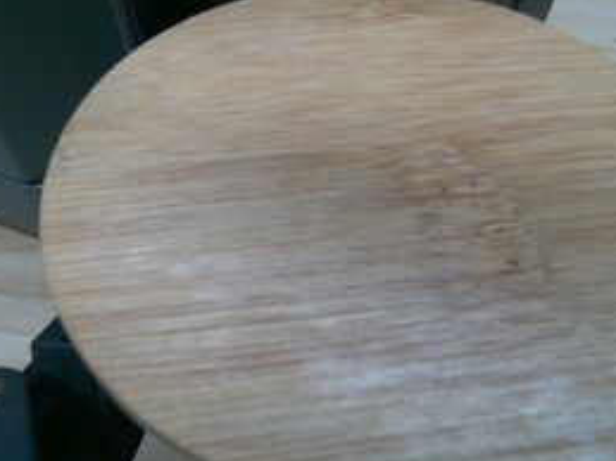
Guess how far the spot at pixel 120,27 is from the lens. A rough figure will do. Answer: Roughly 91 mm
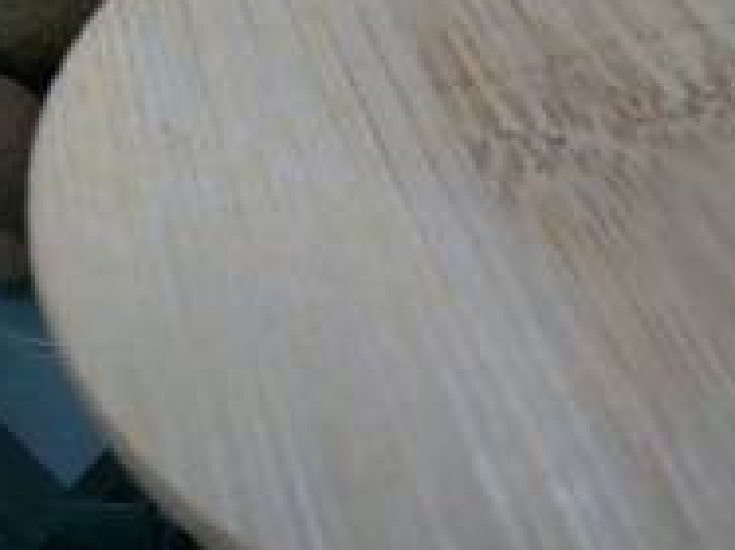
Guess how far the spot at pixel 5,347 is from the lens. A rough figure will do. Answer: Roughly 155 mm
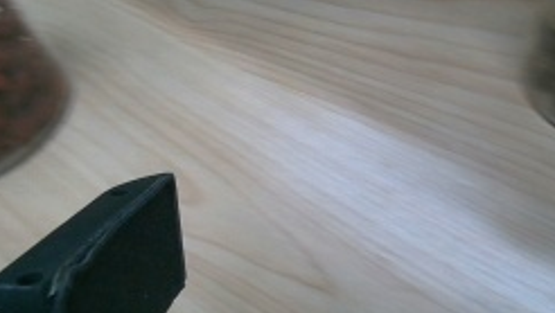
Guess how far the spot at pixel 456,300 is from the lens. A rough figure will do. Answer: Roughly 118 mm
